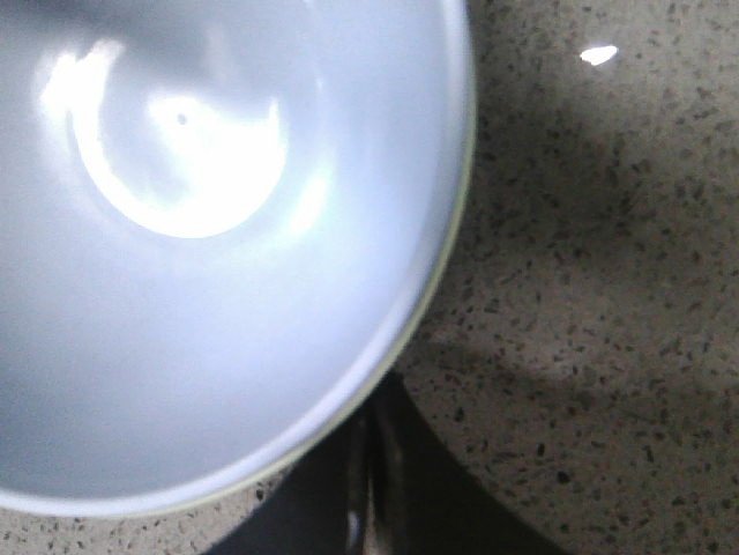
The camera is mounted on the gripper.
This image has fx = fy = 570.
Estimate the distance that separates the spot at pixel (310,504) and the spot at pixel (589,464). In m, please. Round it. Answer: 0.09 metres
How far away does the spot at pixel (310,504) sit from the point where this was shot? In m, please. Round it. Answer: 0.07 metres
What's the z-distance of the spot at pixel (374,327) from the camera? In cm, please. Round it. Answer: 9 centimetres
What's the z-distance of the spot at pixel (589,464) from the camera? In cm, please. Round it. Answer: 13 centimetres
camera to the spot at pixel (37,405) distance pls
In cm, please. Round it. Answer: 11 centimetres
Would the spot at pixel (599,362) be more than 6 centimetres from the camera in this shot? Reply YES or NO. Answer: YES
